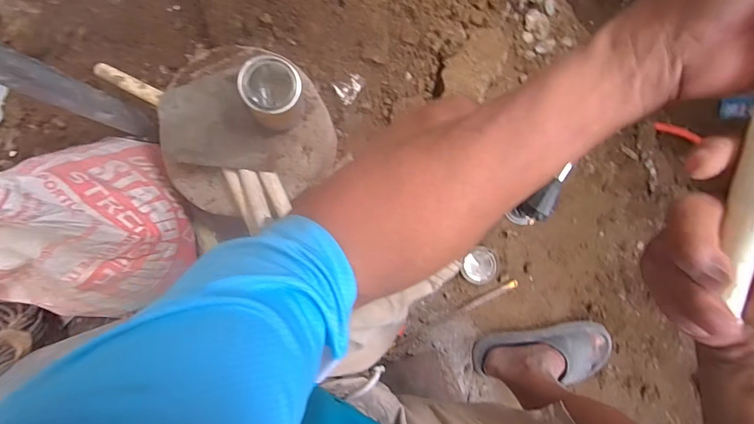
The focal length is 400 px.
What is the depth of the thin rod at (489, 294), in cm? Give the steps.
Opposite edges: (460, 310), (518, 281)
Physical size ~ 13.0 cm
Size in the image = sqrt((518 - 460)**2 + (310 - 281)**2) = 65 px
Depth = focal length * physical size / size in the image = 400 * 13.0 / 65 = 80.0 cm
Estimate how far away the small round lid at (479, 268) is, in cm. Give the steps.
Opposite edges: (479, 246), (479, 285)
Physical size ~ 7.8 cm
Size in the image = 285 - 246 = 39 px
Depth = focal length * physical size / size in the image = 400 * 7.8 / 39 = 80.0 cm
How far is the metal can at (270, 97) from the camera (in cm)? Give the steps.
Opposite edges: (270, 54), (270, 129)
Physical size ~ 11.0 cm
Size in the image = 129 - 54 = 75 px
Depth = focal length * physical size / size in the image = 400 * 11.0 / 75 = 58.7 cm
